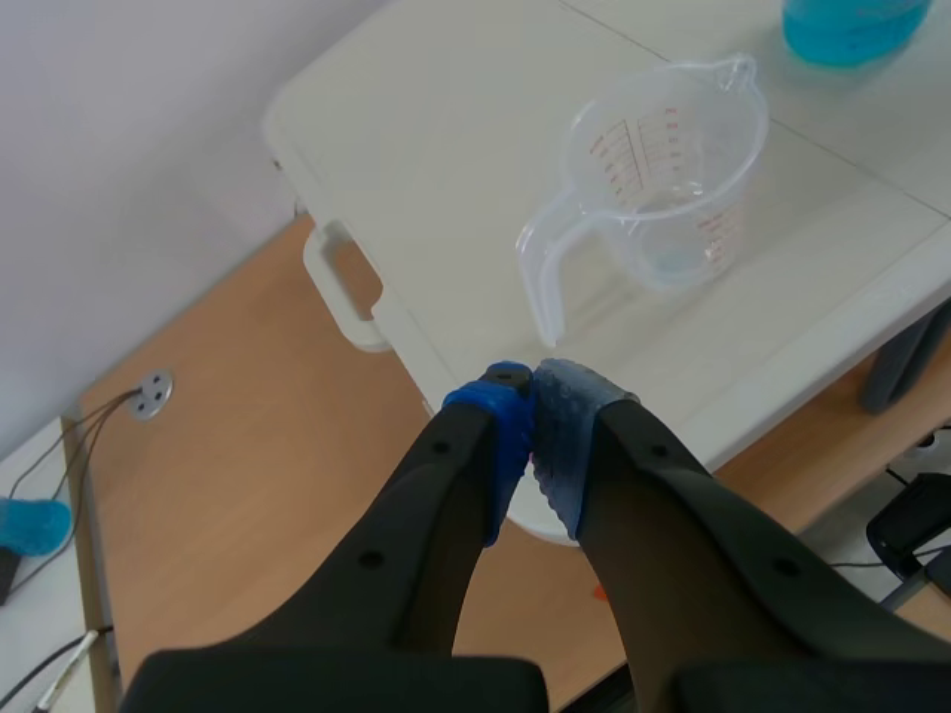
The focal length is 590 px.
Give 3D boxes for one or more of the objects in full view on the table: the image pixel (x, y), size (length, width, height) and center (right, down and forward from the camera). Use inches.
- clear plastic measuring cup: [659, 165]; [5.1, 3.5, 3.3]; [3.3, -3.1, 12.2] in

